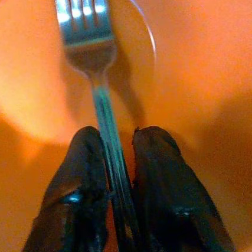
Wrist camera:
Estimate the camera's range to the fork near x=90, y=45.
10.3 cm
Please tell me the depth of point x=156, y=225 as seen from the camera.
6.4 cm
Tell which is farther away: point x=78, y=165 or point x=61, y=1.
Point x=61, y=1
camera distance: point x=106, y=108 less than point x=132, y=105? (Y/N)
Y
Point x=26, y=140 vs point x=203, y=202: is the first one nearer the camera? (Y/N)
N
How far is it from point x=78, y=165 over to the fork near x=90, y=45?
5.8 cm
